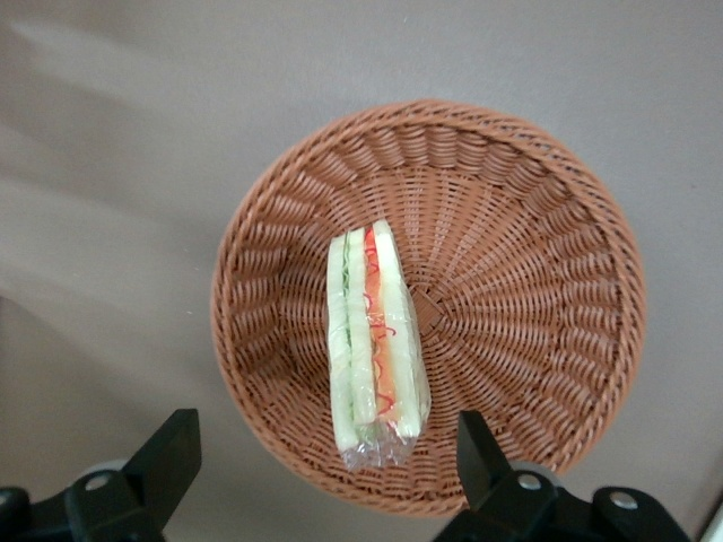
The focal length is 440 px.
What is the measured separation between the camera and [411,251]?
1.088 ft

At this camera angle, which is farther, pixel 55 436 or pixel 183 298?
pixel 55 436

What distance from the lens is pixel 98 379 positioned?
390 mm

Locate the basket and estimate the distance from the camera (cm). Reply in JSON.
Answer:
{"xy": [541, 282], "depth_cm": 32.5}

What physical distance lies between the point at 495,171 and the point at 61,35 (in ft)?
1.138

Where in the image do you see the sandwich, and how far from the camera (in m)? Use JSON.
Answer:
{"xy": [375, 343], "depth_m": 0.260}

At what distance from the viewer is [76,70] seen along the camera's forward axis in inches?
13.49

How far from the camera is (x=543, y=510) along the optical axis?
9.4 centimetres

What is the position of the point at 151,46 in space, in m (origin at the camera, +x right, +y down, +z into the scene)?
(-0.163, -0.177, 0.334)

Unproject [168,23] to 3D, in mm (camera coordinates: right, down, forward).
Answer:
(-149, -193, 330)

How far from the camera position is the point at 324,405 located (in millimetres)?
361

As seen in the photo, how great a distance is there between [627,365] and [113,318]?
15.85 inches

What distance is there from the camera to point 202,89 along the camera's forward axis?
13.26 inches

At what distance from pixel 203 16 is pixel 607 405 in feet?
1.324

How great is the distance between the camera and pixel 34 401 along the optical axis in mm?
400

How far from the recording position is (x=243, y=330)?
0.324 meters

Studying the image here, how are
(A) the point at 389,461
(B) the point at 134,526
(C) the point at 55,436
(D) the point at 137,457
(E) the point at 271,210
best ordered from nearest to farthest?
1. (B) the point at 134,526
2. (D) the point at 137,457
3. (A) the point at 389,461
4. (E) the point at 271,210
5. (C) the point at 55,436

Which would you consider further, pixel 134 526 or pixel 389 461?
pixel 389 461

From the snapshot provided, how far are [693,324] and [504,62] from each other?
24.6cm
